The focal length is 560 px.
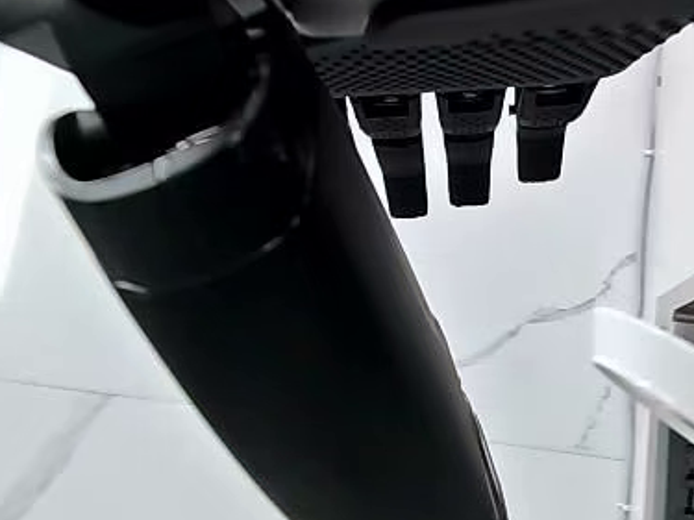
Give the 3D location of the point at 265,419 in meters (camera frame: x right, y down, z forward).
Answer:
(-0.009, 0.018, 0.065)

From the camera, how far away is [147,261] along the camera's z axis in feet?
0.181

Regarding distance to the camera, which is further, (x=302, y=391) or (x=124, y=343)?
(x=124, y=343)

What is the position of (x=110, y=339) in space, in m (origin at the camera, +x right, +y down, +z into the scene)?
(-0.301, 0.103, 0.761)

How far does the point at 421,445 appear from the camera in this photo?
70 millimetres

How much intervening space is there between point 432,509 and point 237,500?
66.2 cm

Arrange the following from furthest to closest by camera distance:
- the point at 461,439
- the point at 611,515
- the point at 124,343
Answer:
1. the point at 124,343
2. the point at 611,515
3. the point at 461,439

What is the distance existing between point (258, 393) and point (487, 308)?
641 millimetres

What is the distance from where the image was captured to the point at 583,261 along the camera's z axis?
650mm

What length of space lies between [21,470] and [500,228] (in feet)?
2.227

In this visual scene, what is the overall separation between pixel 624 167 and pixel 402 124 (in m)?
0.621

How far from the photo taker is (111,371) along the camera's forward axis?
0.750 m

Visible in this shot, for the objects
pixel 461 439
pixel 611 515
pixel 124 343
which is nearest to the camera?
pixel 461 439

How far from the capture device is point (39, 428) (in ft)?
2.488

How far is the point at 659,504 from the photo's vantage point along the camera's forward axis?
43.3 cm

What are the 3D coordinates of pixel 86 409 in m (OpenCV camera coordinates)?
(-0.326, 0.191, 0.747)

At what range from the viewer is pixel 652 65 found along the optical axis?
64.5 cm

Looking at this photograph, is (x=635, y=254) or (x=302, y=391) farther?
(x=635, y=254)

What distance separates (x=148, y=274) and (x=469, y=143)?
11.5cm

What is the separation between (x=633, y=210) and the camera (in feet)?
2.112

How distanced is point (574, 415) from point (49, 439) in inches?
25.70

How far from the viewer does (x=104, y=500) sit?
0.712 metres
